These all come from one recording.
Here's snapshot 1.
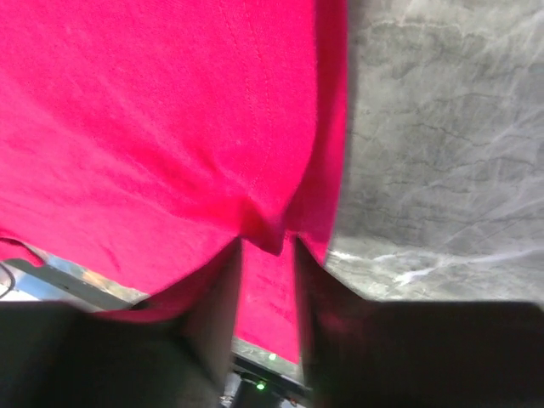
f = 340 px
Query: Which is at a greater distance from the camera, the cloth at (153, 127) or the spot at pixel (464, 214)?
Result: the cloth at (153, 127)
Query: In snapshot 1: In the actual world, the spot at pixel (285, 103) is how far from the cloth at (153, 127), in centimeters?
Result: 6.5 centimetres
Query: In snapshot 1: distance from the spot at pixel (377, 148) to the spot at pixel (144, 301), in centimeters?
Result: 8.1 centimetres
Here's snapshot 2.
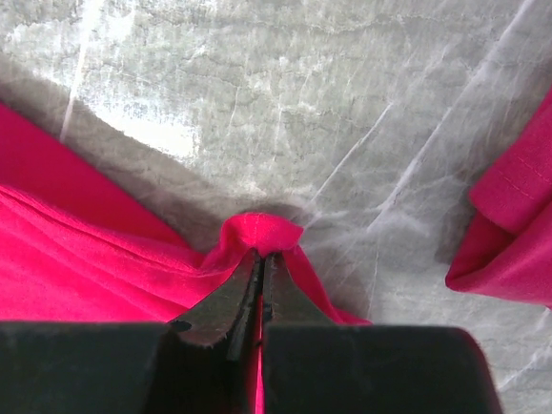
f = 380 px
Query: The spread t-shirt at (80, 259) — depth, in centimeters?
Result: 15.6 centimetres
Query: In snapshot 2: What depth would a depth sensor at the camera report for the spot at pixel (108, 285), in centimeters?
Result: 16.1 centimetres
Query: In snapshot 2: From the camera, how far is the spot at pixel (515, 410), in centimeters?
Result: 19.0 centimetres
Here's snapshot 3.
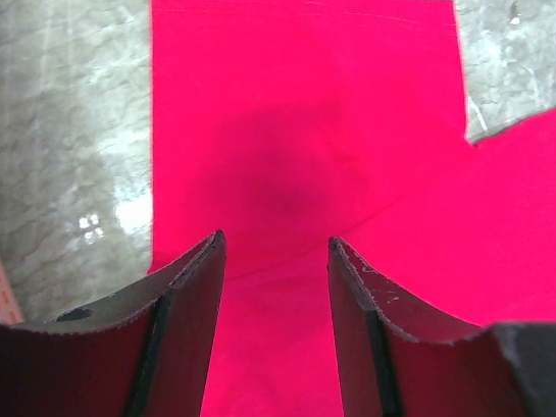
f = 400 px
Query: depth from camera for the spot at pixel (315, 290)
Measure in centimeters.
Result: 24.5 centimetres
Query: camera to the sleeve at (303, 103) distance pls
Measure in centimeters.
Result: 23.5 centimetres
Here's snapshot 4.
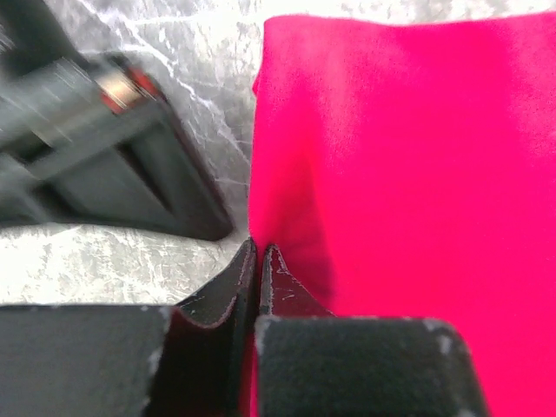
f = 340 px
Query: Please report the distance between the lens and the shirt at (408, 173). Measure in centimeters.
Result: 17.0 centimetres
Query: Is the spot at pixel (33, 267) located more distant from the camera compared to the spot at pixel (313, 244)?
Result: yes
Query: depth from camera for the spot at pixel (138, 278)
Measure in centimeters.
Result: 22.4 centimetres
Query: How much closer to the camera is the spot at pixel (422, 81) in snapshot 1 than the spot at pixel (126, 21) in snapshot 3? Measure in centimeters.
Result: 13.1 centimetres
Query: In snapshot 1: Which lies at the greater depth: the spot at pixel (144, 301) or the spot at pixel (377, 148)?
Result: the spot at pixel (377, 148)
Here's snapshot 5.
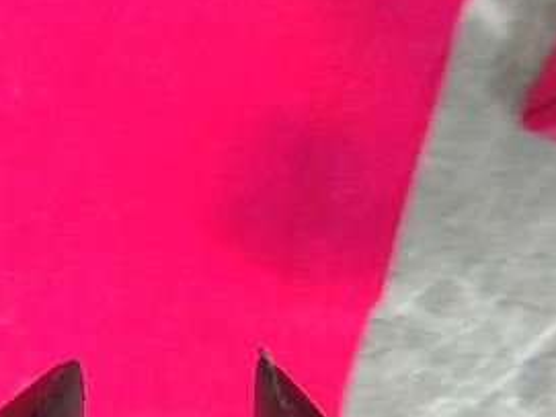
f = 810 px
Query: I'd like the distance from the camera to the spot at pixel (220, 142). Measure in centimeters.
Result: 18.7 centimetres
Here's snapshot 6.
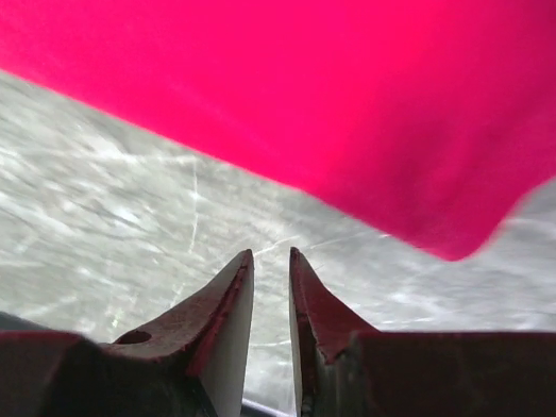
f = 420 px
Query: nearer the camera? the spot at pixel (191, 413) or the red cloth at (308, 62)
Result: the spot at pixel (191, 413)
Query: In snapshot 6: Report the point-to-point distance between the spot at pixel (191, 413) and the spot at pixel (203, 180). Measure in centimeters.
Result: 11.6 centimetres
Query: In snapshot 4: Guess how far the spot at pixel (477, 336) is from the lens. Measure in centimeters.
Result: 16.0 centimetres
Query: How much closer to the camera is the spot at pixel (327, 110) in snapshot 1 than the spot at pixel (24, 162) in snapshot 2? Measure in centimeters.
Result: 3.0 centimetres
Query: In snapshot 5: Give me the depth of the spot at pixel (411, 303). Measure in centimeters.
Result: 22.6 centimetres
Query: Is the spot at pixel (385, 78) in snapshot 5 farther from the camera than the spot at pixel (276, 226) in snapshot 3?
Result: no
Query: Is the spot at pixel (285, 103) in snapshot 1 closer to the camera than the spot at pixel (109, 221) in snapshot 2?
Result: yes
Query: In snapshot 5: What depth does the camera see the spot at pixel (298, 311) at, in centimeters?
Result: 21.7 centimetres
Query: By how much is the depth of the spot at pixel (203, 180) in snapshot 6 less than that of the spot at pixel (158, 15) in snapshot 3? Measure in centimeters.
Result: 5.0 centimetres
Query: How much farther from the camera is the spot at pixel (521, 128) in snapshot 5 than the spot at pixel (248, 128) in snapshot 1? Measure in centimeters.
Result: 8.5 centimetres
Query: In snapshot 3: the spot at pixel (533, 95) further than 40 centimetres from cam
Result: no
